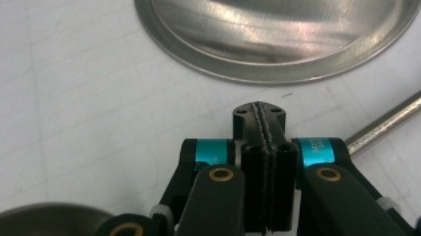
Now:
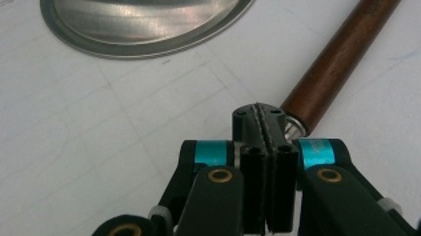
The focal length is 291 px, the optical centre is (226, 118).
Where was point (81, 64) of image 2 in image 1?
[177, 79]
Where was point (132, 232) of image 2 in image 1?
on the gripper
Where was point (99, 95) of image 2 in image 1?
[196, 126]
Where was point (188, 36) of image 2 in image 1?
[317, 64]
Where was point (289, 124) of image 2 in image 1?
out of view
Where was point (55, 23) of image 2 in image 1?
[149, 19]
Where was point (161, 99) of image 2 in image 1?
hidden
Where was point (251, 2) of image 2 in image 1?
[405, 27]
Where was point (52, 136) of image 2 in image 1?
[136, 172]
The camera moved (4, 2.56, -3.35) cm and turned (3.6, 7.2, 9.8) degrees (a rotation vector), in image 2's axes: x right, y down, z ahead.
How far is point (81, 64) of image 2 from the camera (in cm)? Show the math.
Same point in image 1: (177, 79)
Lens distortion: small
With the camera's turn undone = (177, 79) rotated by (-3.6, -7.2, -9.8) degrees = (134, 109)
Disparity in x = 134 - 81 = 53 px
Pixels from centre = 134 - 226 = -92 px
Depth = (focal length * move right - pixels from centre * move ahead) / disparity = (291 * 4 - (-92) * (-3.35)) / 53 = (1164 - 308.2) / 53 = 855.8 / 53 = 16.1 cm
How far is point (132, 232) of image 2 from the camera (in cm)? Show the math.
Same point in image 1: it moves with the camera, so can't triangulate
Depth: about 5.5 cm
